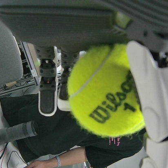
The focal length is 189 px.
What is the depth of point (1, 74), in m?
1.154
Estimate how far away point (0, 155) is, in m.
0.933
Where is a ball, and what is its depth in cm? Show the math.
Position in the image: (106, 92)
Edge pixels: (91, 48), (112, 136)
Span in pixels = √((112 − 91)² + (136 − 48)²) = 90 px
True span ≈ 5.2 cm
Distance = focal length × true span / span in pixels = 189 × 5.2 / 90 = 10.9 cm
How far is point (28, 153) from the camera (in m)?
1.127
